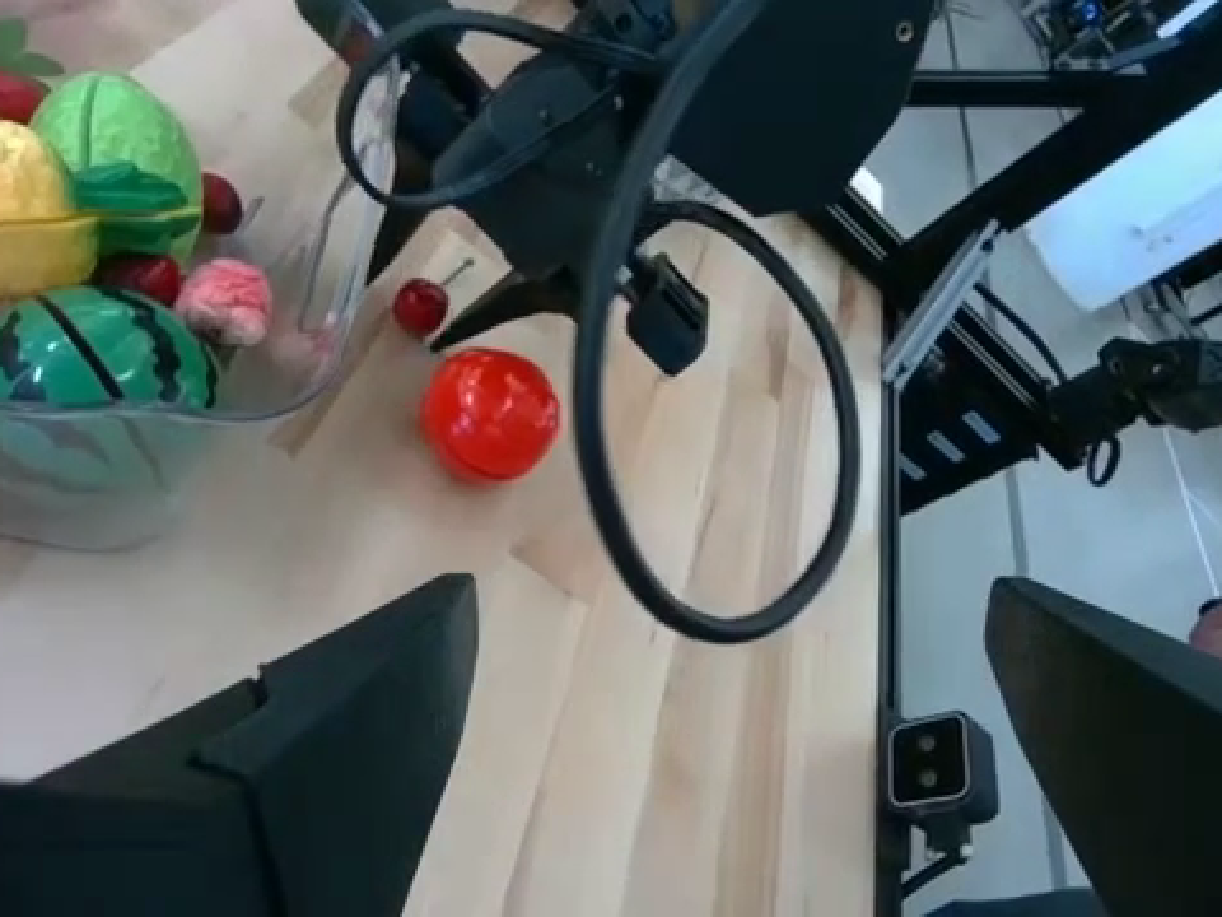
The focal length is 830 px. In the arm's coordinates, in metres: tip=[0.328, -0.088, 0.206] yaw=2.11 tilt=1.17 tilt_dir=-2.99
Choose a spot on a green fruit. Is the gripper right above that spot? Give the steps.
Green fruit: pixel (108, 126)
Going straight down, the gripper lands at: (216, 873)
Gap right in the picture ≈ -0.109 m
Gap up in the picture ≈ 0.163 m
Picture right, in the arm's axes = (cos(yaw), sin(yaw)) = (cos(2.11), sin(2.11)) = (-0.513, 0.858)
Picture up, in the arm's axes = (-sin(yaw), cos(yaw)) = (-0.858, -0.513)
Move = gap right × picture right + gap up × picture up = -0.109 × (-0.513, 0.858) + 0.163 × (-0.858, -0.513) = (-0.084, -0.177) m
New position = tip + move = (0.328, -0.088) + (-0.084, -0.177) = (0.244, -0.265) m
Distance to move = √((-0.084)² + (-0.177)²) = 0.196 m
Lined up (within 0.02 m)? 0.196 ≥ 0.02, so no
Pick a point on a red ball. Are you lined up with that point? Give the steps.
Red ball: pixel (492, 411)
Going straight down, the gripper lands at: (216, 873)
Gap right in the picture ≈ 0.036 m
Gap up in the picture ≈ 0.163 m
Picture right, in the arm's axes = (cos(yaw), sin(yaw)) = (cos(2.11), sin(2.11)) = (-0.513, 0.858)
Picture up, in the arm's axes = (-sin(yaw), cos(yaw)) = (-0.858, -0.513)
Move = gap right × picture right + gap up × picture up = 0.036 × (-0.513, 0.858) + 0.163 × (-0.858, -0.513) = (-0.158, -0.053) m
New position = tip + move = (0.328, -0.088) + (-0.158, -0.053) = (0.170, -0.141) m
Distance to move = √((-0.158)² + (-0.053)²) = 0.167 m
Lined up (within 0.02 m)? 0.167 ≥ 0.02, so no
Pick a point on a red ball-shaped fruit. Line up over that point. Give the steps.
Red ball-shaped fruit: pixel (418, 301)
Going straight down, the gripper lands at: (216, 873)
Gap right in the picture ≈ 0.003 m
Gap up in the picture ≈ 0.220 m
Picture right, in the arm's axes = (cos(yaw), sin(yaw)) = (cos(2.11), sin(2.11)) = (-0.513, 0.858)
Picture up, in the arm's axes = (-sin(yaw), cos(yaw)) = (-0.858, -0.513)
Move = gap right × picture right + gap up × picture up = 0.003 × (-0.513, 0.858) + 0.220 × (-0.858, -0.513) = (-0.190, -0.110) m
New position = tip + move = (0.328, -0.088) + (-0.190, -0.110) = (0.138, -0.198) m
Distance to move = √((-0.190)² + (-0.110)²) = 0.220 m
Lined up before the move (within 0.02 m)? 0.220 ≥ 0.02, so no
